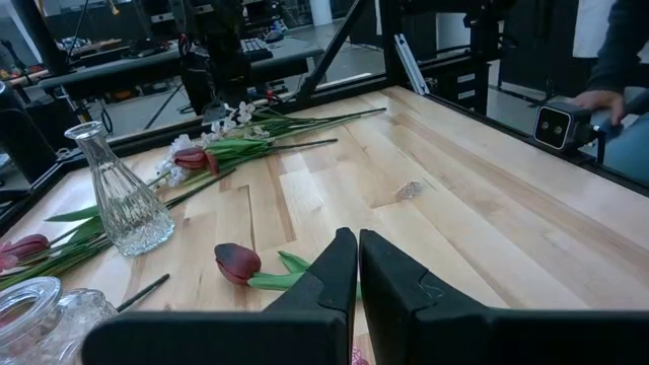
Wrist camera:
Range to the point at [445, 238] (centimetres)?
About 30.5 cm

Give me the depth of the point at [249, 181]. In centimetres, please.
About 47.3 cm

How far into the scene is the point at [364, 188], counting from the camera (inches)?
About 15.9 in

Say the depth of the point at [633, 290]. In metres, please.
About 0.229 m

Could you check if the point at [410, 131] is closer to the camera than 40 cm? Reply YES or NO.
NO

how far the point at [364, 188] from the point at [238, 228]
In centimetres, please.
About 15.7 cm

